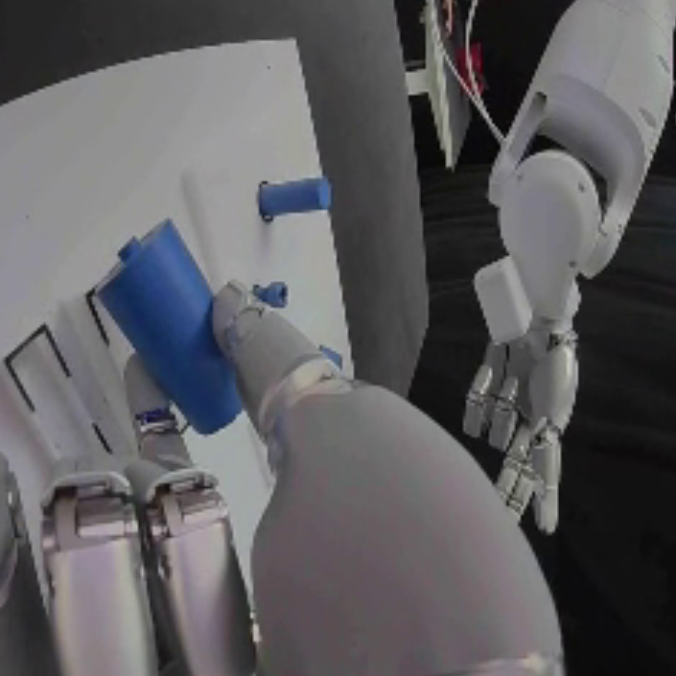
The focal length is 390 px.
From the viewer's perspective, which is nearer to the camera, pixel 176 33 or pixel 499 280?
pixel 176 33

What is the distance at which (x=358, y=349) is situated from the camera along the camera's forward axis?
422 mm

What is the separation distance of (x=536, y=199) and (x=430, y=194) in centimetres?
198.7

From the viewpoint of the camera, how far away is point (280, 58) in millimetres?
268

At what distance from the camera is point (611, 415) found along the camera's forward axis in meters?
0.850

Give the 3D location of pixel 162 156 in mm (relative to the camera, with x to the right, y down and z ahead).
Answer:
(-82, -74, 171)

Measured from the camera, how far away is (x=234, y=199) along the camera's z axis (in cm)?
21.8

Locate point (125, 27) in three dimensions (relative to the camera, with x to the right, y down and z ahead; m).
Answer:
(-0.095, -0.126, 0.149)

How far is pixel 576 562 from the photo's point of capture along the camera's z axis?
26.25 inches

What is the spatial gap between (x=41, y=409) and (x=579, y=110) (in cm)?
36.3

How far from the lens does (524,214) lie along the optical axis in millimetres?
265

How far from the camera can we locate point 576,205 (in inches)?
9.43

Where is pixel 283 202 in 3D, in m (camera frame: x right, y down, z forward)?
(-0.031, -0.065, 0.227)

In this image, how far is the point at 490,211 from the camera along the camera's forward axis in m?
1.813

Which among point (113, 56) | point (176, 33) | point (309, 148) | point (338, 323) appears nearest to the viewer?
point (113, 56)

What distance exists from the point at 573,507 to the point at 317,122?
2.645 feet

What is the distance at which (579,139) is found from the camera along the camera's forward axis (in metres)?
0.266

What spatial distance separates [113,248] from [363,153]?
0.335 meters

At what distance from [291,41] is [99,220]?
0.218 m

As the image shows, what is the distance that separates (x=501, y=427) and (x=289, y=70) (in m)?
0.301

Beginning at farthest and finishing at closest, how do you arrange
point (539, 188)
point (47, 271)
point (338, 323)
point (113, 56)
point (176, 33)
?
point (338, 323), point (539, 188), point (176, 33), point (113, 56), point (47, 271)

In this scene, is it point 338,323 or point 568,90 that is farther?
point 338,323

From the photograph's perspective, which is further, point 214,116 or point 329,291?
point 329,291
